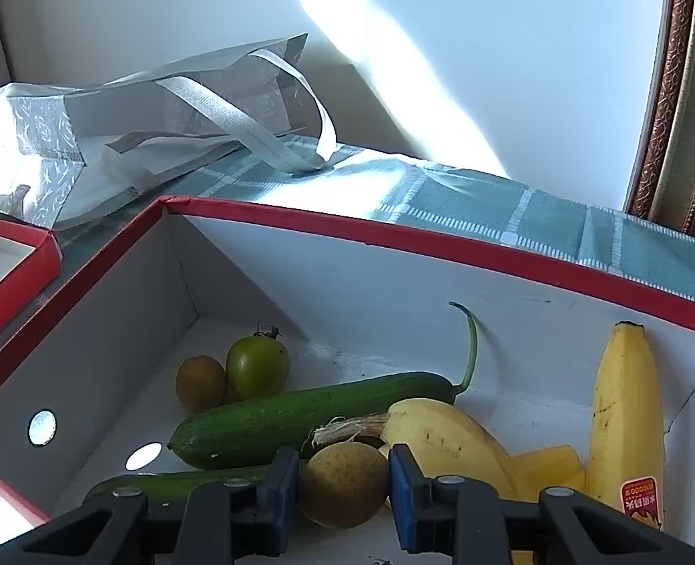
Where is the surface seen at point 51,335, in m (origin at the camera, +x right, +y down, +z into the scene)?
(-0.142, 0.022, 0.210)

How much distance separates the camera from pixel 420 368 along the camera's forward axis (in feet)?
0.900

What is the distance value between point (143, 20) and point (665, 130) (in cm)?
77.6

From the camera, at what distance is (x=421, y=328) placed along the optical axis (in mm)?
258

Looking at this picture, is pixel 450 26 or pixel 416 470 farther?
pixel 450 26

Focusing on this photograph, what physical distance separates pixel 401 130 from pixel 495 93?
14.3 cm

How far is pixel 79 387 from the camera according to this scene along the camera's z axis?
231mm

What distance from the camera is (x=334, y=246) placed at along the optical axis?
24.8 centimetres

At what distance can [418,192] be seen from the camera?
1.401 feet

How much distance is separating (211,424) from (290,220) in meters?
0.107

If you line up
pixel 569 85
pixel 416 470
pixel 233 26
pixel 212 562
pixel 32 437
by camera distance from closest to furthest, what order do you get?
pixel 212 562 < pixel 416 470 < pixel 32 437 < pixel 569 85 < pixel 233 26

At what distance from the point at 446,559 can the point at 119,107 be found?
18.26 inches

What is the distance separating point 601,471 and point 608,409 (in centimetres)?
2.7

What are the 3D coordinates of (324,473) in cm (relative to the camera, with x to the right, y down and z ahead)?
(-0.6, 5.1, 12.6)

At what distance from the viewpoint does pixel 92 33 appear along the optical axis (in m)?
0.774

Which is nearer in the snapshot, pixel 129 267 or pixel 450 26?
pixel 129 267

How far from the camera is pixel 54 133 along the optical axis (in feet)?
1.240

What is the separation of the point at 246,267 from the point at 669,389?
238 millimetres

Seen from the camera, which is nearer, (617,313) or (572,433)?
(617,313)

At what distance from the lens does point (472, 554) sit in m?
0.065

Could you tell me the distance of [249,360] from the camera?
255 mm

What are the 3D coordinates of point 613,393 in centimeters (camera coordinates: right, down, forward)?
(11.4, 4.5, 18.7)

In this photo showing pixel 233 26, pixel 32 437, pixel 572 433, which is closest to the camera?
pixel 32 437
